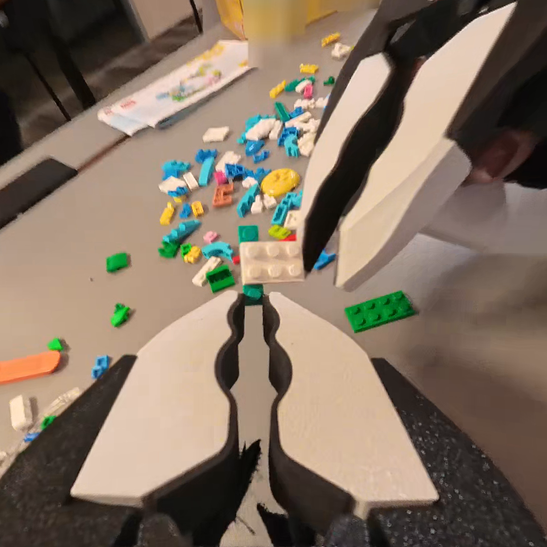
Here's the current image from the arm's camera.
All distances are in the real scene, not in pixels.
distance from the spot at pixel 161,72 to the spot at pixel 461,75 is roughly 57.8 centimeters
distance from the spot at pixel 381,54 to the spot at pixel 104,289 is roughly 22.8 centimeters
distance from the spot at pixel 493,438 to the spot at pixel 236,545 is roughly 11.3 centimeters
Comparing the spot at pixel 104,289 and the spot at pixel 506,370, the smaller distance from the camera belongs to the spot at pixel 506,370.
